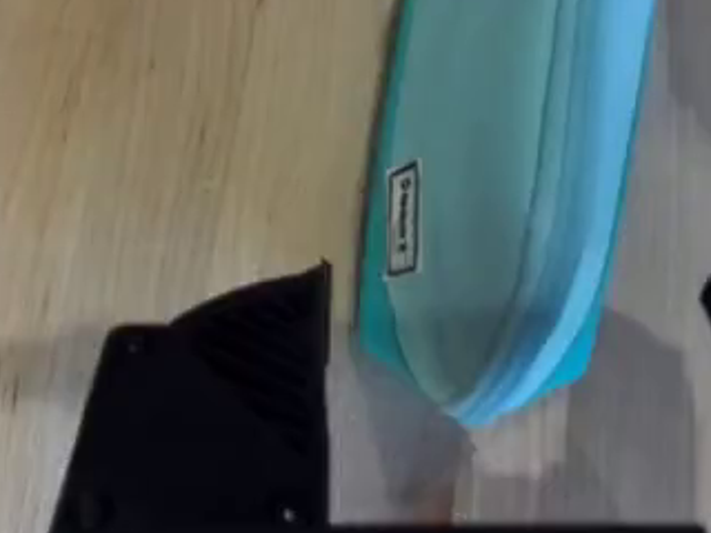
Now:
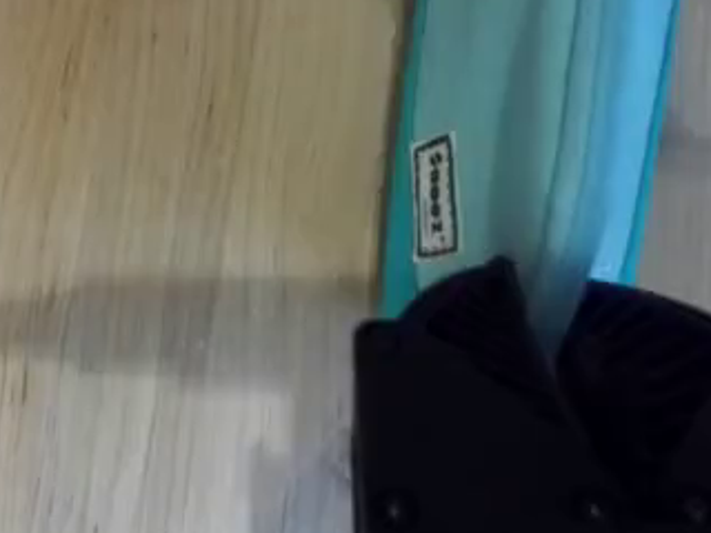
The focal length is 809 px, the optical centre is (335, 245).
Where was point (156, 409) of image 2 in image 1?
hidden
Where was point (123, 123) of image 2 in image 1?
[119, 147]
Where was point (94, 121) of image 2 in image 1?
[91, 144]
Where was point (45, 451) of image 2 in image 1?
[33, 459]
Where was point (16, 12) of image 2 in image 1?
[21, 41]
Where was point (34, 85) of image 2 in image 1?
[36, 109]
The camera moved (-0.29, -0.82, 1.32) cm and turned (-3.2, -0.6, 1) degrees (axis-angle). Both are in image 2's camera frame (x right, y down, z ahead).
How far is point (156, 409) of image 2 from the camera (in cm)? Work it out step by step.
Match in image 1: hidden, so can't triangulate
Depth ≈ 25.5 cm
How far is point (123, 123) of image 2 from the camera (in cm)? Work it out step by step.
Match in image 1: (119, 147)
Lens distortion: small
With the camera's turn undone = (119, 147) rotated by (3.2, 0.6, -1) degrees = (124, 105)
Disparity in y = 105 - 123 = -18 px
Pixels from centre = 105 - 245 = -140 px
Depth = (focal length × move down - pixels from centre × move ahead) / disparity = (809 × (-0.82) - (-140) × 1.32) / (-18) = (-663.38 - (-184.8)) / (-18) = -478.58 / (-18) = 26.6 cm
